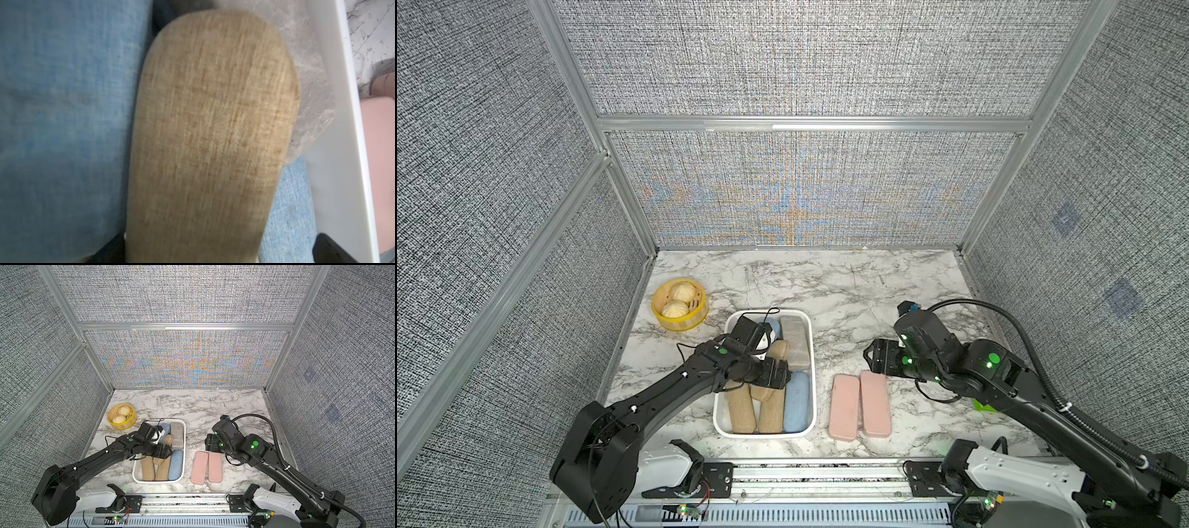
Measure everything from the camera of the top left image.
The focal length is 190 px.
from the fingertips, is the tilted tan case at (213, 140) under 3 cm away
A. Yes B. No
B
